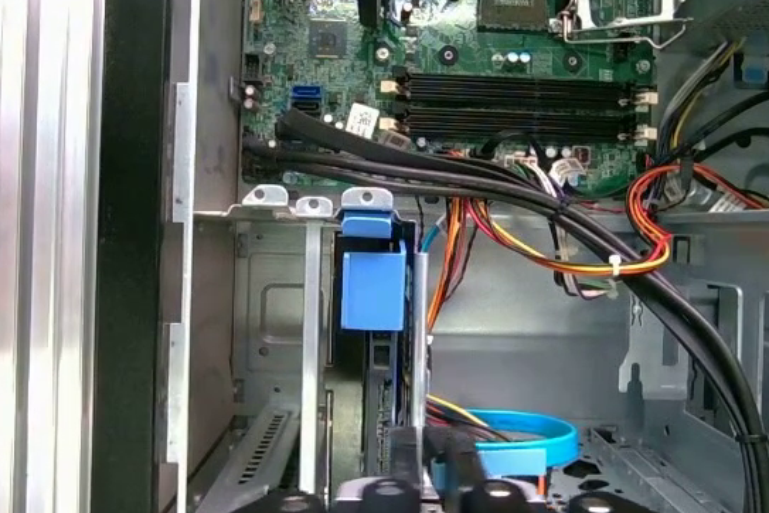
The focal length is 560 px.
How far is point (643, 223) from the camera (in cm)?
29.5
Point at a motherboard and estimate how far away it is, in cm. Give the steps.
Pixel: (407, 2)
Edges: (245, 20), (642, 38)
Span in pixels = sqrt((642 - 245)^2 + (38 - 20)^2) = 397 px
True span ≈ 23.4 cm
Distance = focal length * true span / span in pixels = 560 * 23.4 / 397 = 33.0 cm
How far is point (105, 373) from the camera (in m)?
0.170
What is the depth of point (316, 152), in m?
0.269
